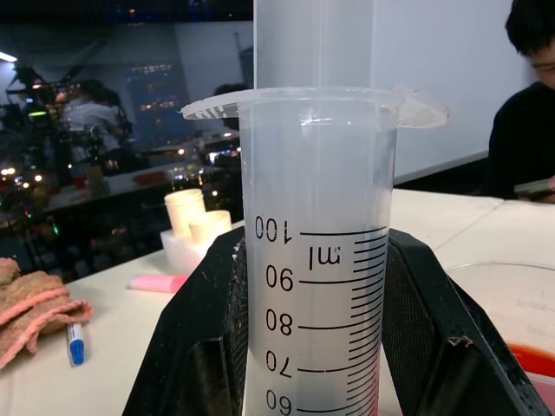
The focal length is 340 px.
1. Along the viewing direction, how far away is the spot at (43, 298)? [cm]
38.7 cm.
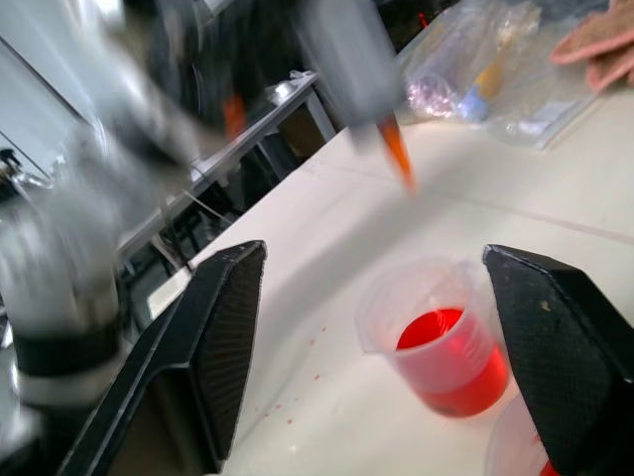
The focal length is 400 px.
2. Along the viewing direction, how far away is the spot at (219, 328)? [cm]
6.7 cm.
